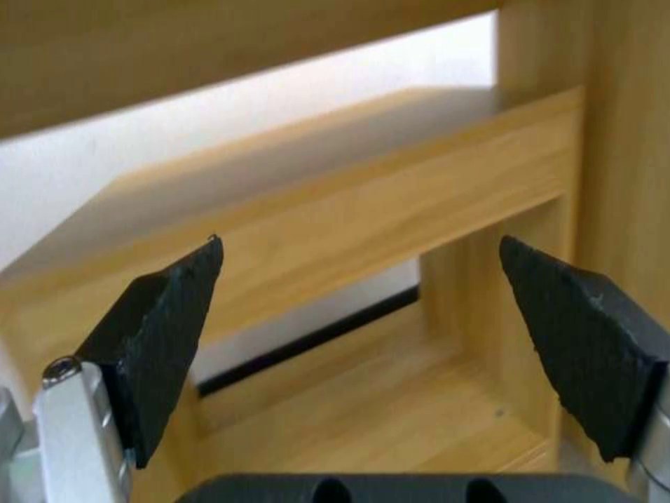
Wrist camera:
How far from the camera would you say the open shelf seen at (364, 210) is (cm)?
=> 33.6 centimeters
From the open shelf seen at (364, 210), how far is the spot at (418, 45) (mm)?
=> 662 millimeters
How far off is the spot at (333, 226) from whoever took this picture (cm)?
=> 33.1 centimeters
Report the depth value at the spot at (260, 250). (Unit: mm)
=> 316 millimeters
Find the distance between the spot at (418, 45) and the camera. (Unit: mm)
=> 858 millimeters
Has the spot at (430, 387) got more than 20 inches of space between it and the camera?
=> Yes
